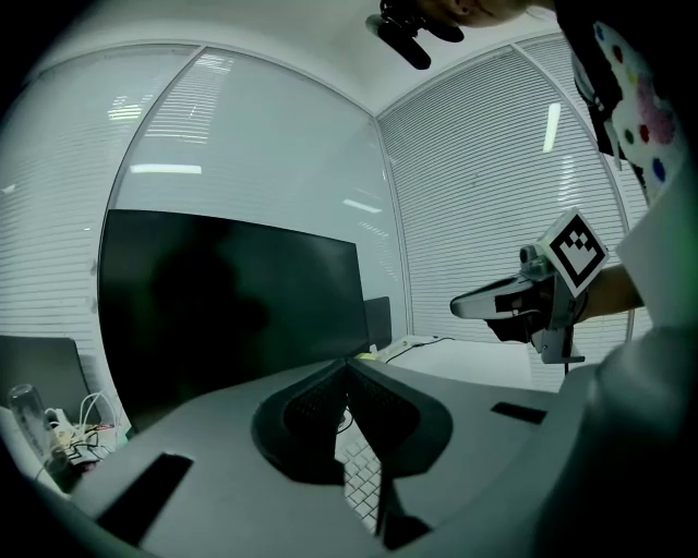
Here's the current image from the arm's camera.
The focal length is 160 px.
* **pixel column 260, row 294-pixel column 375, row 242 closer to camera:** Pixel column 260, row 294.
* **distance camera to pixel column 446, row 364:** 51.3cm.
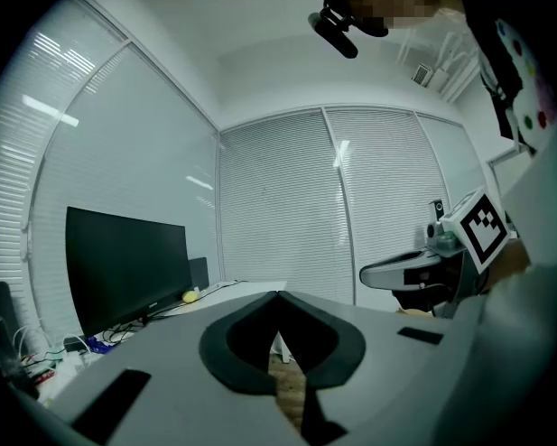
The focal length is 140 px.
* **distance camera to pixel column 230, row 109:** 132.8cm.
